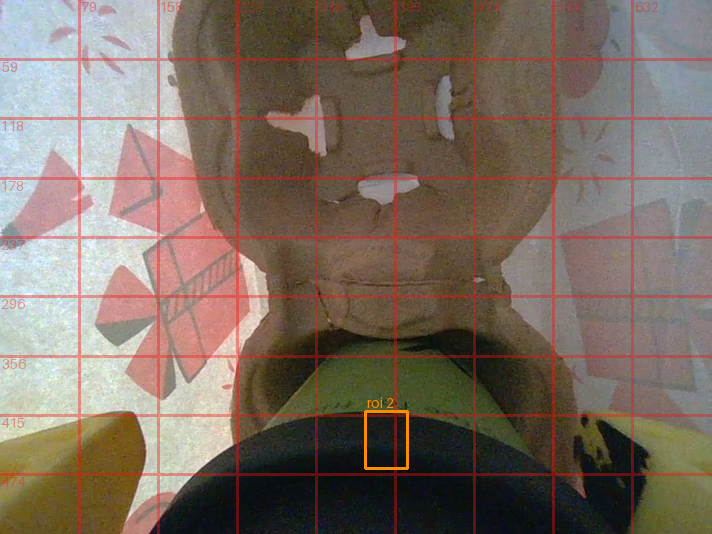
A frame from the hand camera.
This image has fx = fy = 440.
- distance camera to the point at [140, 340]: 21.8cm.
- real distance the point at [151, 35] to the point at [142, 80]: 2.0cm.
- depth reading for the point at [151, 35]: 19.0cm.
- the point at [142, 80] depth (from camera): 19.7cm.
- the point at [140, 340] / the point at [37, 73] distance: 13.3cm.
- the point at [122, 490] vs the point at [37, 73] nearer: The point at [122, 490].
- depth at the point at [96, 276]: 21.3cm.
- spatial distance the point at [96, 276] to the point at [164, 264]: 3.6cm.
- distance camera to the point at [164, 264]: 20.9cm.
